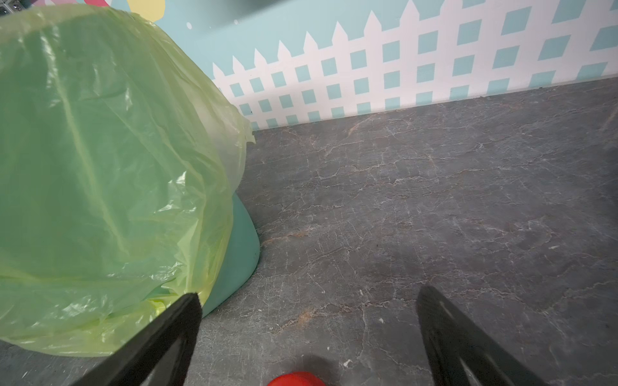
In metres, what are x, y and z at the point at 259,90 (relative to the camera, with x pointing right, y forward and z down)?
(-0.110, 0.533, -0.221)

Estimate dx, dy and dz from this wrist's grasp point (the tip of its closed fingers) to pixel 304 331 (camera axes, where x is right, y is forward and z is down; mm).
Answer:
(0, 127, 88)

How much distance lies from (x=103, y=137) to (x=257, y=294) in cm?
21.3

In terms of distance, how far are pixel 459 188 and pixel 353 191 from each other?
0.443 ft

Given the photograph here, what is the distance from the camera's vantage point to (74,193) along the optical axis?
0.124 m

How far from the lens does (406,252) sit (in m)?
0.244

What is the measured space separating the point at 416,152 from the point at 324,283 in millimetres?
236

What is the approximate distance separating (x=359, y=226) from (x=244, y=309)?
17.1cm

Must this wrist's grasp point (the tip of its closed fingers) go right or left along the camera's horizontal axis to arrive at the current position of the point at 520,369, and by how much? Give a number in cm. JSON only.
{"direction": "right", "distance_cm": 5.6}

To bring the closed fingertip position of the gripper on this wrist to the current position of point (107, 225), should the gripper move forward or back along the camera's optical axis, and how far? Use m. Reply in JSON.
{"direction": "forward", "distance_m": 0.043}

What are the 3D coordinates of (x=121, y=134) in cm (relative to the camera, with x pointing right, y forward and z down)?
(-10.9, 12.9, -2.9)

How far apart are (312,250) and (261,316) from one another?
93mm

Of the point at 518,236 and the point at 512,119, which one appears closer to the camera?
the point at 518,236

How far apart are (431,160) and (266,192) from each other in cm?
26.9

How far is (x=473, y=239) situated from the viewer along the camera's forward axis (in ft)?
0.759

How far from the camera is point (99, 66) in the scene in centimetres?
11.9

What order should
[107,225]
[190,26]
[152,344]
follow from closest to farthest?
[152,344], [107,225], [190,26]

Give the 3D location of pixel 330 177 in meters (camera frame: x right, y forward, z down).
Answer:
(0.045, 0.361, -0.015)

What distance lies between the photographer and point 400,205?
0.286 m

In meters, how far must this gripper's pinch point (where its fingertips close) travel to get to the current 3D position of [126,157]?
0.135

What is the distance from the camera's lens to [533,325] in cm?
17.5

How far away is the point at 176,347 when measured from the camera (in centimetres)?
8.3

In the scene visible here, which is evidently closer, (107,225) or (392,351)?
(107,225)

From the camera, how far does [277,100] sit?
53.7 cm

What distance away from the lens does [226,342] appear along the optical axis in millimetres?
238

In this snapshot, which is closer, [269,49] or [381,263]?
[381,263]

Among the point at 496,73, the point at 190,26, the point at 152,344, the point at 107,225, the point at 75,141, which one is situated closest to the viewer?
the point at 152,344
